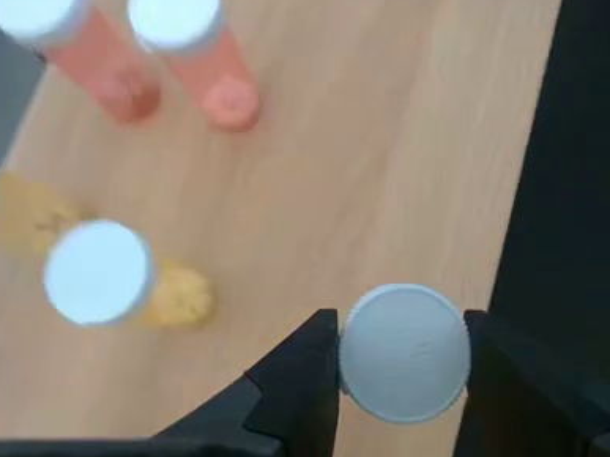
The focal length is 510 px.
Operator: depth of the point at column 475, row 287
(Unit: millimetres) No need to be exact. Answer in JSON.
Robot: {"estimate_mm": 174}
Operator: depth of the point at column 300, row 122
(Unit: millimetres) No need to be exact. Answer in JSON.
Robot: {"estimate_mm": 199}
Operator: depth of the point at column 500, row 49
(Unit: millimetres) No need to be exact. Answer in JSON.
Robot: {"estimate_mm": 193}
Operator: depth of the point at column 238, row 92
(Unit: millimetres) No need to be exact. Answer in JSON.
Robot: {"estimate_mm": 184}
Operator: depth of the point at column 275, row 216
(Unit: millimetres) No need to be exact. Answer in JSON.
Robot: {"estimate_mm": 192}
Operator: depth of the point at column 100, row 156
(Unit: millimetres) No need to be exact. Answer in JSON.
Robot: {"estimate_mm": 209}
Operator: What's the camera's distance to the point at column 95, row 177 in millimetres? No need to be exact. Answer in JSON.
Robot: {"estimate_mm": 207}
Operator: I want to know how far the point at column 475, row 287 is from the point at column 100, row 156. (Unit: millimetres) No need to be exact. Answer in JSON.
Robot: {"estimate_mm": 151}
